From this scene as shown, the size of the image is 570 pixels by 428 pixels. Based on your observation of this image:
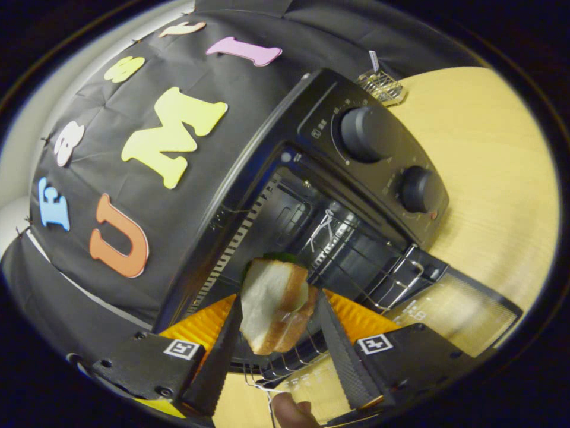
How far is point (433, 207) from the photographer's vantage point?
109mm

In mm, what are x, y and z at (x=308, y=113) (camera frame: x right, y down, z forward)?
(12, -58, 86)

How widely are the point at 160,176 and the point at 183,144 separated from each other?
14.1cm

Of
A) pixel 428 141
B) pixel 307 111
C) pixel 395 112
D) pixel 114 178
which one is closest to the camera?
pixel 307 111

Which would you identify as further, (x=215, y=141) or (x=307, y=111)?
(x=215, y=141)

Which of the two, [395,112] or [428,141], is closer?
[428,141]

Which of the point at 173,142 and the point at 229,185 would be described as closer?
the point at 229,185

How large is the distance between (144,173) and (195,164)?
0.202 metres

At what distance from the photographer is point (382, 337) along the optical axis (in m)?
0.061

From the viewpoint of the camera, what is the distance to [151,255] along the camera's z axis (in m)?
0.545

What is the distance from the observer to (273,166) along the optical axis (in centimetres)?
9.2

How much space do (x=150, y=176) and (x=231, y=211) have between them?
622 mm

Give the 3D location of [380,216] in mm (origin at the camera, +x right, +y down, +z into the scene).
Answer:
(68, 2, 126)

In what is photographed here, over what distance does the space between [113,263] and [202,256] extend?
78.9 centimetres

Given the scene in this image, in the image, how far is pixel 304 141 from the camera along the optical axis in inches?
3.53

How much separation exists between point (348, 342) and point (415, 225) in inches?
4.31

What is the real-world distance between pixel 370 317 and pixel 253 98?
68.0 centimetres

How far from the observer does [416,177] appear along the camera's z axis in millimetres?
106

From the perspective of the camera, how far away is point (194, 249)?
9.2cm

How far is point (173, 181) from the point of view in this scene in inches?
21.09

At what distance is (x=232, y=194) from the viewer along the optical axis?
0.089 metres

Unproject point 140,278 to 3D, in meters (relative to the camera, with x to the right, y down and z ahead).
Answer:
(-0.545, 0.274, 0.545)

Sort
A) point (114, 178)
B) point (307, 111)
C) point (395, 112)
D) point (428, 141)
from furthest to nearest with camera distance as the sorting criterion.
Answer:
point (114, 178), point (395, 112), point (428, 141), point (307, 111)
